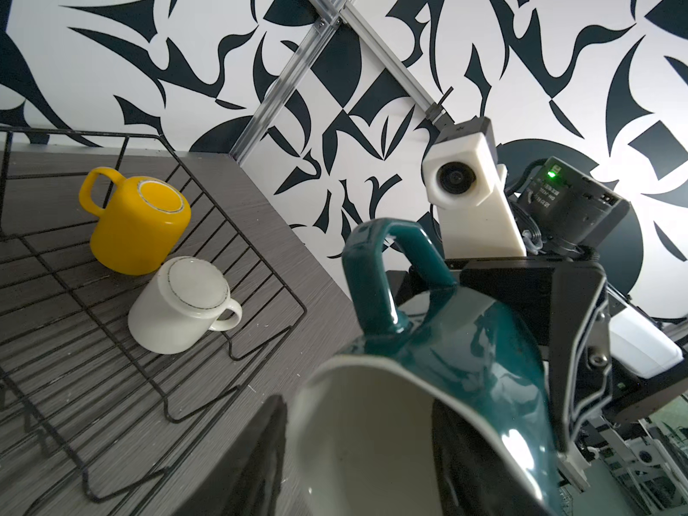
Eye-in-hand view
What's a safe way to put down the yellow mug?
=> Lower it gently and release slowly.
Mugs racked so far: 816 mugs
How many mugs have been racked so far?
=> 816 mugs
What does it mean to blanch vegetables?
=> Boil briefly, then cool in ice water.
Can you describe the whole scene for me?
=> A teal mug is held close to the camera, with another robot arm behind it. To the left, a yellow mug and a white mug sit upside down in a black wire rack on a grey wood-look surface. The wall behind has a bold black and white pattern.
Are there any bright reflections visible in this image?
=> Yes, light glints off the shiny surface of the mug nearest the camera.
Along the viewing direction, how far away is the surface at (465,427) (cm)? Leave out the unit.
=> 7.1
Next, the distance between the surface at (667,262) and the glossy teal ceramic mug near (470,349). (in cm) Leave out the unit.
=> 79.3
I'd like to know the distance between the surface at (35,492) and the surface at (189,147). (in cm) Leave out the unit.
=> 64.8
